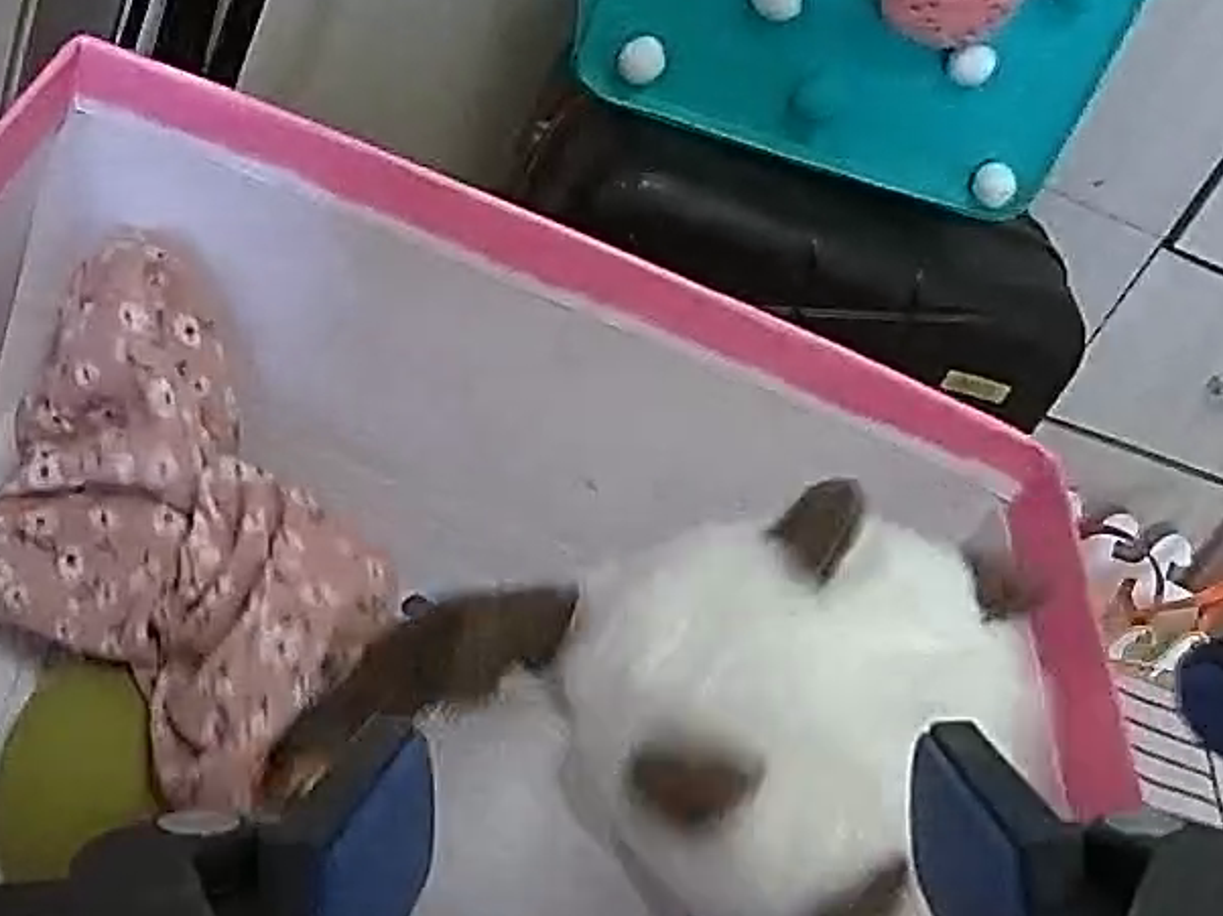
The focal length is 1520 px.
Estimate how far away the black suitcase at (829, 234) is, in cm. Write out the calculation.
Physical size ≈ 36.5 cm
Opposite edges: (545, 108), (1083, 348)
Size in pixels = √((1083 - 545)² + (348 - 108)²) = 589 px
Distance from the camera = focal length × physical size / size in pixels = 1520 × 36.5 / 589 = 94.2 cm
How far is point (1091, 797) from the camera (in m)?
0.240
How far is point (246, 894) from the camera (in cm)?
10.8
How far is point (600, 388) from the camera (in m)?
0.288
